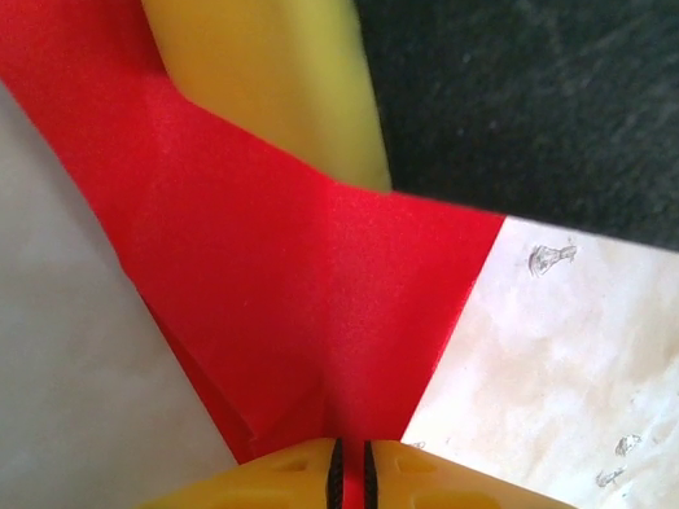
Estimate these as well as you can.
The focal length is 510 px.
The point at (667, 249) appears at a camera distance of 0.038 m.
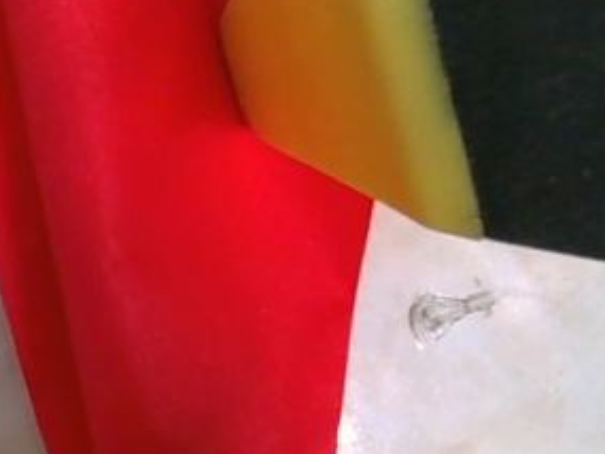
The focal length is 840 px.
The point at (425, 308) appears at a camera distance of 0.119 m.
